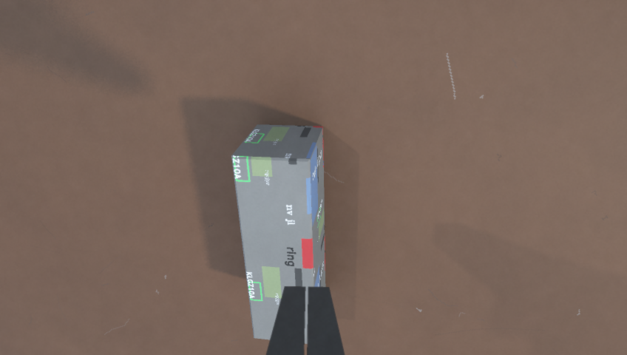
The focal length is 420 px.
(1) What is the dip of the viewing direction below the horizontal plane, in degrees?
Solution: 62
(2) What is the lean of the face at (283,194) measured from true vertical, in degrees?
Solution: 90
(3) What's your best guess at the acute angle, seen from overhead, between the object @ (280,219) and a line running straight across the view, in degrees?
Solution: 89
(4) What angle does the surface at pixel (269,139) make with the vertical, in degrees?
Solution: 0
